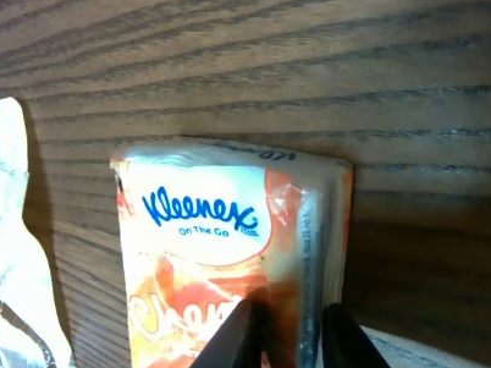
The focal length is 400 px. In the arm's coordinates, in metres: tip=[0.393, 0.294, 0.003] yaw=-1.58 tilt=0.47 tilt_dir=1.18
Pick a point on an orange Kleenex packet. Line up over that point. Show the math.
Orange Kleenex packet: pixel (215, 240)
Going straight down, the gripper lands at: (296, 322)
Gap right in the picture ~ -0.014 m
Gap up in the picture ~ 0.023 m
Picture right, in the arm's axes = (cos(yaw), sin(yaw)) = (cos(-1.58), sin(-1.58)) = (-0.009, -1.000)
Picture up, in the arm's axes = (-sin(yaw), cos(yaw)) = (1.000, -0.009)
Move = gap right * picture right + gap up * picture up = -0.014 * (-0.009, -1.000) + 0.023 * (1.000, -0.009) = (0.023, 0.014) m
New position = tip + move = (0.393, 0.294) + (0.023, 0.014) = (0.416, 0.308) m
Distance to move = sqrt(0.023**2 + 0.014**2) = 0.027 m
Lined up before moving (within 0.02 m)? 0.027 >= 0.02, so no
